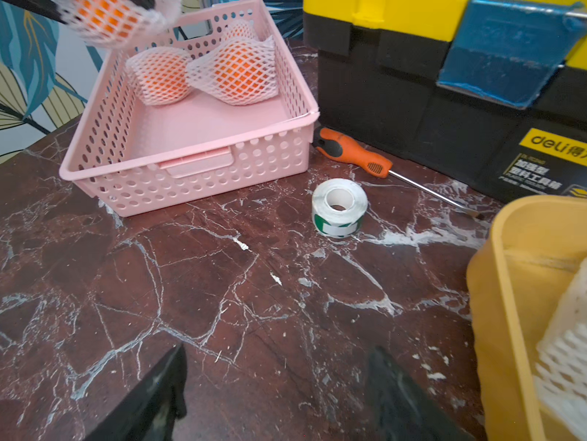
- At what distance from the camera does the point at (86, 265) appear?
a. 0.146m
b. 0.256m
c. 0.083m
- b
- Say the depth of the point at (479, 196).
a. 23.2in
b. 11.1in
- b
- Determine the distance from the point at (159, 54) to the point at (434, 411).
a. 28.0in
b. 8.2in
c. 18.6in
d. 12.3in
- c
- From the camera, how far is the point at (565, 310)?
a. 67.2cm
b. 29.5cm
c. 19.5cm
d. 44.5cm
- c
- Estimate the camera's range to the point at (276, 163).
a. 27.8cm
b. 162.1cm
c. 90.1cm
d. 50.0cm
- a
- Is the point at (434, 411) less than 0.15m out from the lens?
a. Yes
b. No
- a
